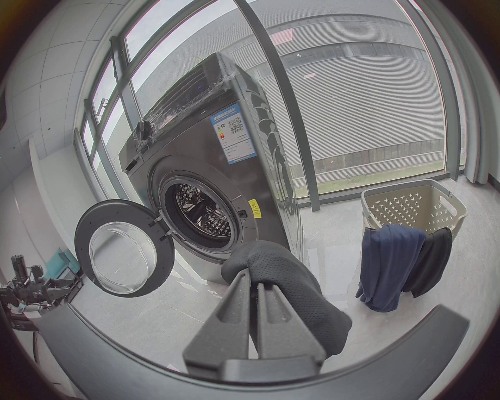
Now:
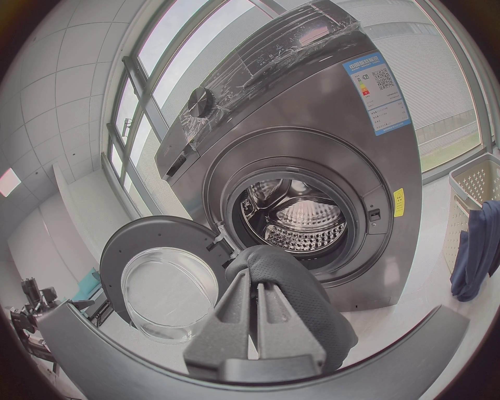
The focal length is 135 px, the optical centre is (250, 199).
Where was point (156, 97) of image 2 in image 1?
[133, 82]
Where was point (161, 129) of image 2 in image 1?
[133, 113]
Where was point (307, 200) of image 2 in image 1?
hidden
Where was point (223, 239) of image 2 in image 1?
[162, 219]
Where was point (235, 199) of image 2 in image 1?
[165, 192]
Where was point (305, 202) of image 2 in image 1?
hidden
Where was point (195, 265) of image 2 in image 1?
[140, 236]
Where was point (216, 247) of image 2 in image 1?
[155, 225]
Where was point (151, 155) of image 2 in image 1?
[121, 138]
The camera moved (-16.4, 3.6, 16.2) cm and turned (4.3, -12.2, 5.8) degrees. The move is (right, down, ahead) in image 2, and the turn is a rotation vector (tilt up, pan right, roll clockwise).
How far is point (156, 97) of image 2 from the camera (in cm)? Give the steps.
In image 1: (133, 82)
Lens distortion: too large to triangulate
Estimated depth ≈ 113.3 cm
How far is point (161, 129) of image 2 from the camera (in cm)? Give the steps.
In image 1: (133, 113)
Lens distortion: too large to triangulate
Estimated depth ≈ 120.0 cm
